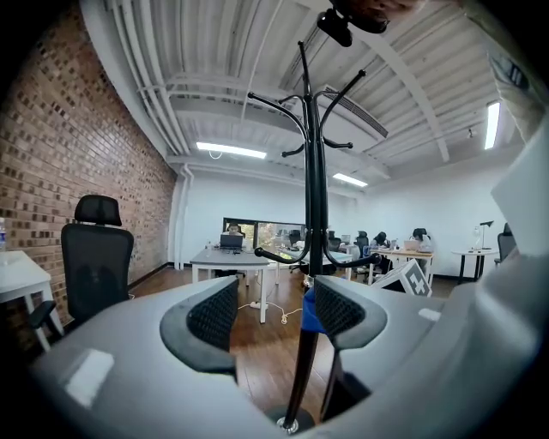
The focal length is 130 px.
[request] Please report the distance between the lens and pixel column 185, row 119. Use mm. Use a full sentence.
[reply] Along the camera's viewing axis, pixel column 185, row 119 is 1721 mm out.
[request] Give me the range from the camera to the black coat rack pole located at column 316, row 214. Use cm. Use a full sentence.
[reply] The camera sees the black coat rack pole located at column 316, row 214 at a depth of 28.2 cm.
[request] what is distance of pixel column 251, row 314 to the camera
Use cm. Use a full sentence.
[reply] Pixel column 251, row 314 has a depth from the camera of 136.3 cm.
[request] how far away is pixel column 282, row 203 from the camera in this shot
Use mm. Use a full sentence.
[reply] In camera coordinates, pixel column 282, row 203 has a depth of 3838 mm.
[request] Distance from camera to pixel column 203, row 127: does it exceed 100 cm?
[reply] yes
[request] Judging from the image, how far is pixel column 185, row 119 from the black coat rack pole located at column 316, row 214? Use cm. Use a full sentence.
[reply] As the crow flies, pixel column 185, row 119 to the black coat rack pole located at column 316, row 214 is 281.6 cm.
